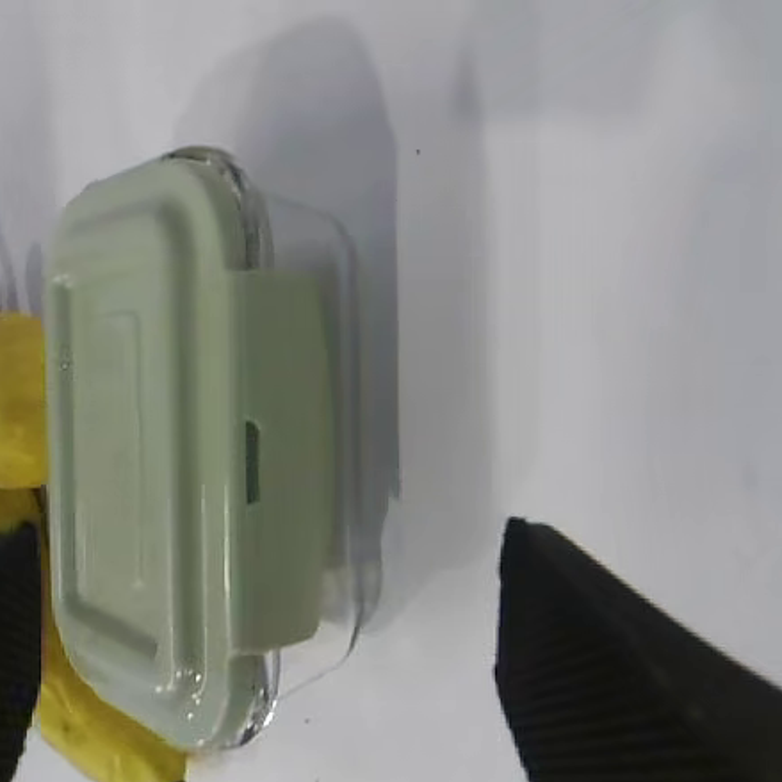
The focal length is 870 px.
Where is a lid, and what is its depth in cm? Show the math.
Position in the image: (191, 401)
Edge pixels: (185, 160), (195, 748)
Size in the image = √((195 - 185)² + (748 - 160)²) = 588 px
Actual size ≈ 13.9 cm
Depth = focal length · actual size / size in the image = 870 · 13.9 / 588 = 20.6 cm
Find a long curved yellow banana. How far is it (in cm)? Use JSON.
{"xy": [104, 743], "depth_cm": 31.0}
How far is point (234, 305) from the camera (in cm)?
19.3
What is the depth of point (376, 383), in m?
0.238
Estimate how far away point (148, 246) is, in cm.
21.0
